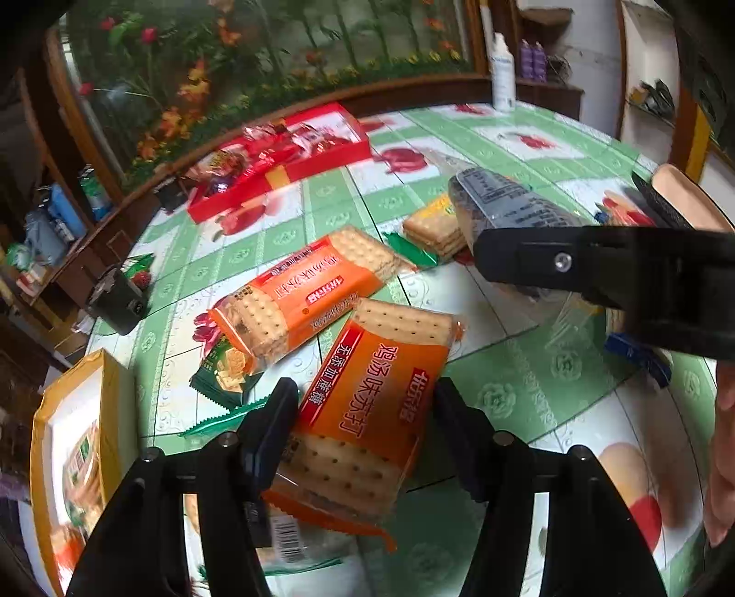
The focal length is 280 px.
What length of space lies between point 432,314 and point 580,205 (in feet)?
0.713

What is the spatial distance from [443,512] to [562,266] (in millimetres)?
113

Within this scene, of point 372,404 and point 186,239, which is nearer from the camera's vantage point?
point 372,404

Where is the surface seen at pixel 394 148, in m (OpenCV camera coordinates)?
(0.040, -0.220, 0.343)

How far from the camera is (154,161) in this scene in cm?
85.7

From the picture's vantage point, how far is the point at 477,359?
14.4 cm

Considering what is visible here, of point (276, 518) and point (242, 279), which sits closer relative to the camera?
point (276, 518)

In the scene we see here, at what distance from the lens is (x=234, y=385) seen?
0.157 metres

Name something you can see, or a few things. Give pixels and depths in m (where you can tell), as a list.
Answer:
- yellow box (78,441)
- orange cracker pack (372,404): 0.111 m
- small green packet (225,372): 0.162 m

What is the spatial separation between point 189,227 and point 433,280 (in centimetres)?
35.1

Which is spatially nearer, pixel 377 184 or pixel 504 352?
pixel 504 352

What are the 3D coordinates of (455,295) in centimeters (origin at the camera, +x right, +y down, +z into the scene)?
(5.7, -0.8, 17.3)

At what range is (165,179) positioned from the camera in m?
0.385

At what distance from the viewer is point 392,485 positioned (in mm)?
90

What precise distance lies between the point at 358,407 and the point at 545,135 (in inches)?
19.10

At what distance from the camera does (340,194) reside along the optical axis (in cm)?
28.4

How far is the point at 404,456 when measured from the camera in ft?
0.319

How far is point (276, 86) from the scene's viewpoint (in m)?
0.856
